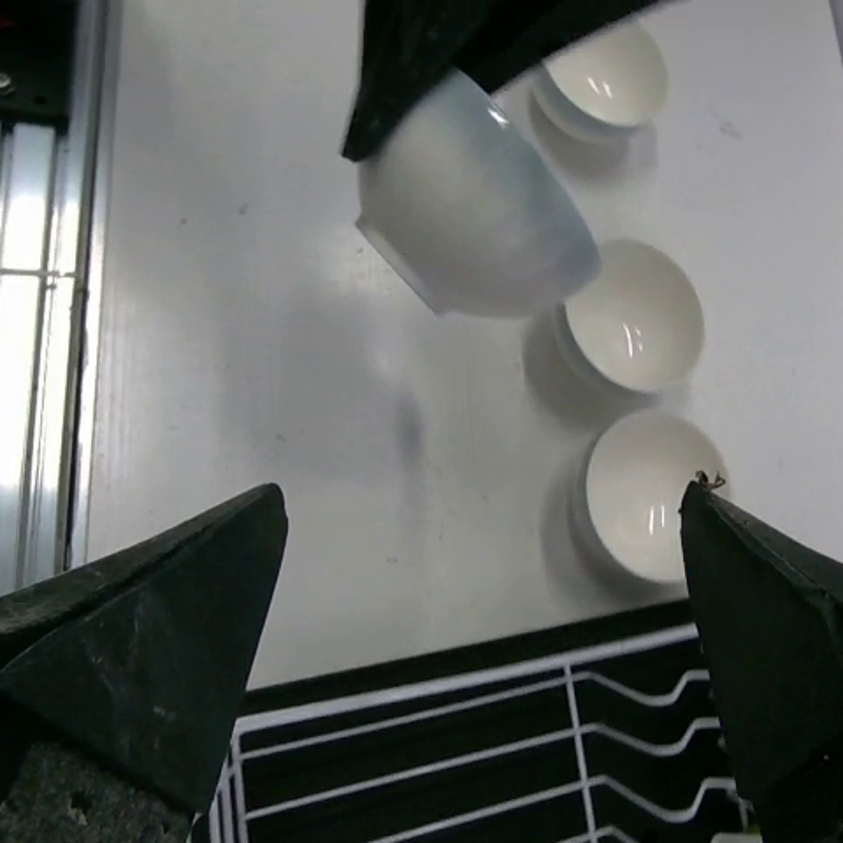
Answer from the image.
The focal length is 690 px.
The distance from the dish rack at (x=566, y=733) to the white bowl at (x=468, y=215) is 31.3 cm.
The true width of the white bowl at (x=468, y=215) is 8.9 cm.
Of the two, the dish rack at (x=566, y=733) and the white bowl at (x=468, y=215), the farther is the dish rack.
